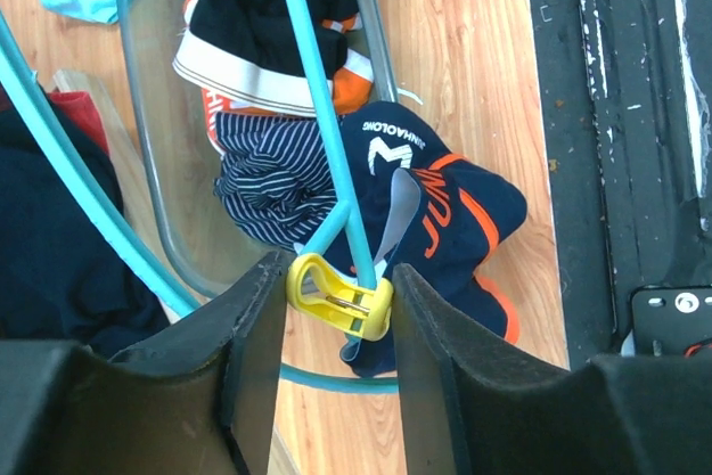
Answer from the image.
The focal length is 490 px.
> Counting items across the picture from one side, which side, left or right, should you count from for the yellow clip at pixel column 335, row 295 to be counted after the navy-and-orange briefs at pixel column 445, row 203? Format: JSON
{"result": "right"}
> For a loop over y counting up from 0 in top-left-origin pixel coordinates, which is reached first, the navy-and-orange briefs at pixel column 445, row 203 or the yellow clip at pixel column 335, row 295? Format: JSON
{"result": "the navy-and-orange briefs"}
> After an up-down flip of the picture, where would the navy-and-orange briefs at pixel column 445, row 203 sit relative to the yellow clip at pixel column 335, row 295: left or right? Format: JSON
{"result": "right"}
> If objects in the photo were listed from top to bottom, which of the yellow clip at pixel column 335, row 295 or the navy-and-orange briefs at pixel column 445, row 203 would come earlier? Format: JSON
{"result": "the navy-and-orange briefs"}
